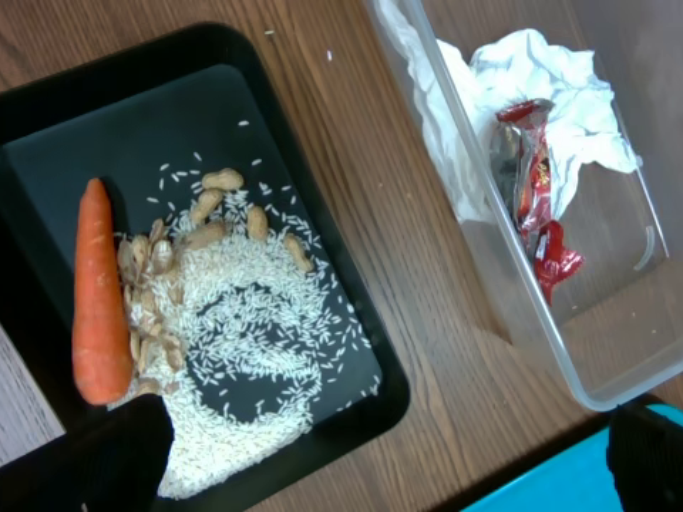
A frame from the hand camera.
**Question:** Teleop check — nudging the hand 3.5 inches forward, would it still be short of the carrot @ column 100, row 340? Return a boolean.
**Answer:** true

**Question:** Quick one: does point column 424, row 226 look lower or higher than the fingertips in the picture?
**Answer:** higher

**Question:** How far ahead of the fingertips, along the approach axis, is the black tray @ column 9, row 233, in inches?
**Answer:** 7.1 inches

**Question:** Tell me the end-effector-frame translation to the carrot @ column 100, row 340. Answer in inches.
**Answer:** left: 6.7 inches, down: 3.5 inches and forward: 5.8 inches

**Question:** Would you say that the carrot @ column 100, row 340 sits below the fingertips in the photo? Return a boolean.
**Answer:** false

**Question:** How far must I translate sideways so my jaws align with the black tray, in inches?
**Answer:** left: 9.0 inches

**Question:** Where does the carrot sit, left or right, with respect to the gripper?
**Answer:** left

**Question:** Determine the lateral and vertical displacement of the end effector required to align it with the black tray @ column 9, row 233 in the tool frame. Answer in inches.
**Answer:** left: 9.0 inches and down: 1.4 inches

